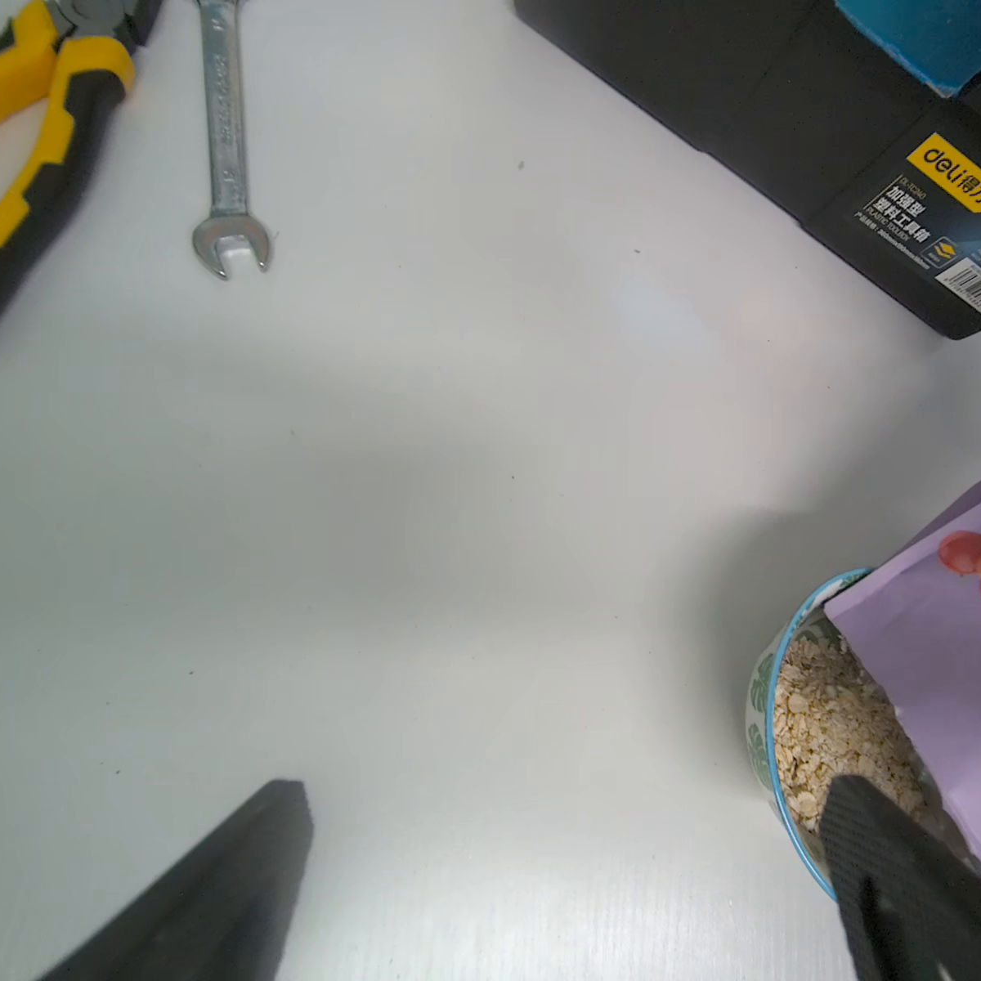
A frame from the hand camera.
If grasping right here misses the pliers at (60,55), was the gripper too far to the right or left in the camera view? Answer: right
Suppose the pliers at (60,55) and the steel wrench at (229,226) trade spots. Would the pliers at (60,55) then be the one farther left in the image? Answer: no
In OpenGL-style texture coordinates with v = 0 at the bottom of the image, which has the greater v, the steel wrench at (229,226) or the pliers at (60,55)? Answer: the pliers
